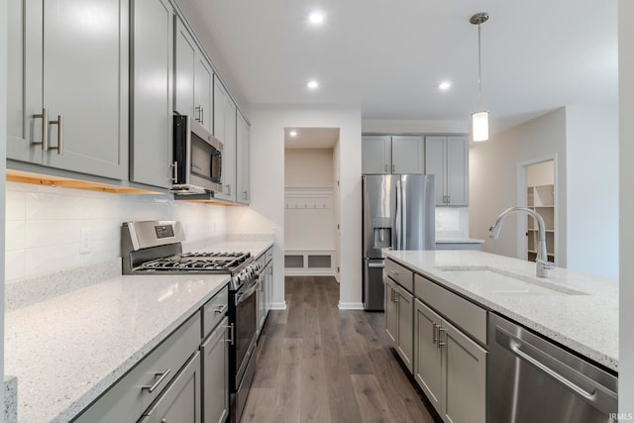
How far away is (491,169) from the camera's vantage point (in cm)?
591

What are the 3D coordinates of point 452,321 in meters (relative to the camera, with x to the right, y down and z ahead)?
(0.69, 0.57, 1.55)

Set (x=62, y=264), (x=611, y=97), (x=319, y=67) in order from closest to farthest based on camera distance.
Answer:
(x=62, y=264)
(x=319, y=67)
(x=611, y=97)

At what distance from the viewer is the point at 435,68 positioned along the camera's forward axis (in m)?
3.06

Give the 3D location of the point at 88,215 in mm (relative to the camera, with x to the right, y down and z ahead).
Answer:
(-1136, 20, 1499)

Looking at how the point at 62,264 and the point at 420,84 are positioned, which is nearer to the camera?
the point at 62,264

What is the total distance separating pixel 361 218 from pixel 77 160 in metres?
3.37

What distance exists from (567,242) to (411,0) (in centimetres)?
388

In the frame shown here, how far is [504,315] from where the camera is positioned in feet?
3.79

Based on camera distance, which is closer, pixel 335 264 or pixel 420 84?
pixel 420 84

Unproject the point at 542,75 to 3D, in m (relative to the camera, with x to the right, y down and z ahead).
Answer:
(2.40, -1.45, 3.21)

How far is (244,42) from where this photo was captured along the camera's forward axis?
8.53 feet

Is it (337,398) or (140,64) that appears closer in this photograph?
(140,64)

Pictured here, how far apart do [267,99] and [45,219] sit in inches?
119

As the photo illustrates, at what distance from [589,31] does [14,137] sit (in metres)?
3.64

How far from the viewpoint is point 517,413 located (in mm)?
1079

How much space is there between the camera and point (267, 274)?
3461 mm

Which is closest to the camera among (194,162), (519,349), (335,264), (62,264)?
(519,349)

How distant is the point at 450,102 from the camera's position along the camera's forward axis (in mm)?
3957

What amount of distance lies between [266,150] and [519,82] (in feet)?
10.0

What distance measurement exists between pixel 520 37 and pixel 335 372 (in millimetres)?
3128

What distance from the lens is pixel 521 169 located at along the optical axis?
511 cm

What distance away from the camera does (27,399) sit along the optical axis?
57 centimetres
